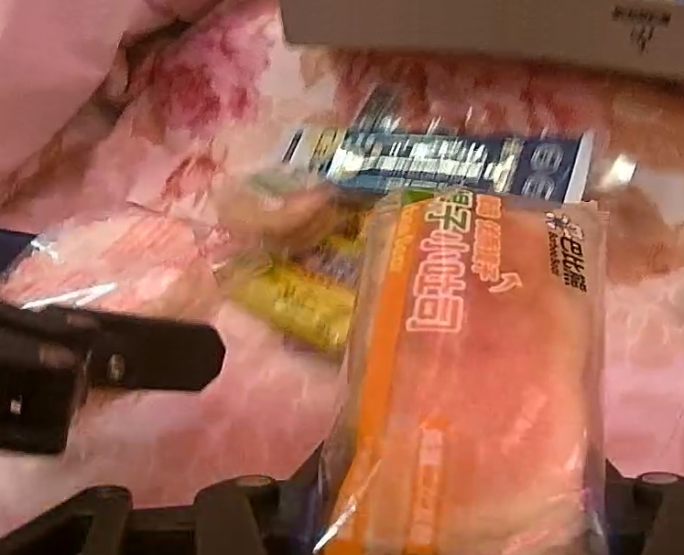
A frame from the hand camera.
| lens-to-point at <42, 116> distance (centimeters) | 36.4 |
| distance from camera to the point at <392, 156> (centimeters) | 31.1 |
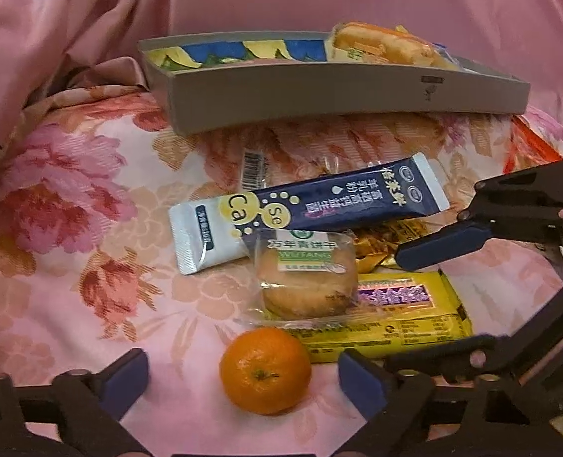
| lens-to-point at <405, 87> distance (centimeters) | 23.3 |
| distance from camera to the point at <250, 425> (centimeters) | 13.2 |
